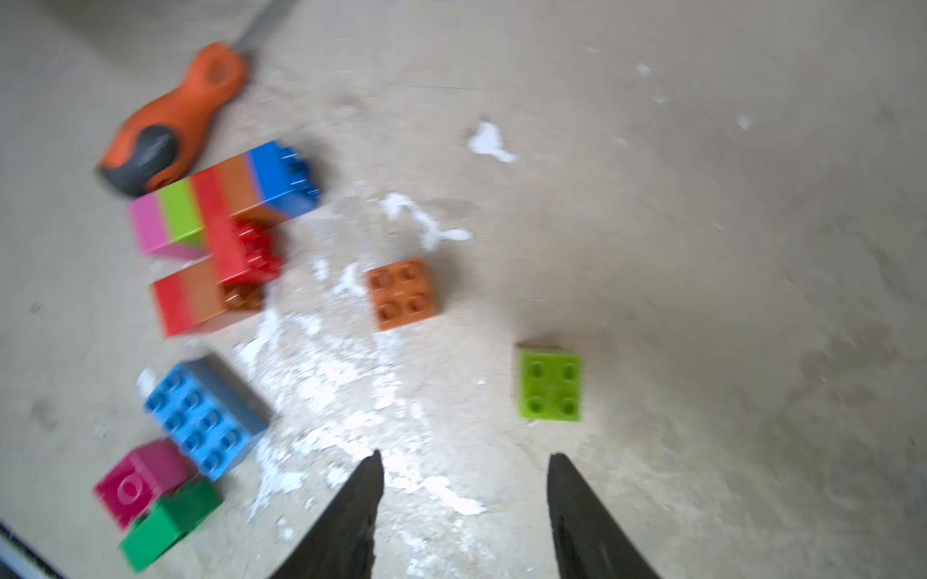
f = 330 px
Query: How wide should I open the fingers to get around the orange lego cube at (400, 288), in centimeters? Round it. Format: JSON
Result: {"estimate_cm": 3}
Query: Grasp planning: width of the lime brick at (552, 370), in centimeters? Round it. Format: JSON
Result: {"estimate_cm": 3}
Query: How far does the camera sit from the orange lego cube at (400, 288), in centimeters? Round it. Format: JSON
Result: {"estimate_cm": 17}
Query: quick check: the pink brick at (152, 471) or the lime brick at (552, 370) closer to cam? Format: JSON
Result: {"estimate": "lime brick"}
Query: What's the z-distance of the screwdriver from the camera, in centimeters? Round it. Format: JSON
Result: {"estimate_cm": 20}
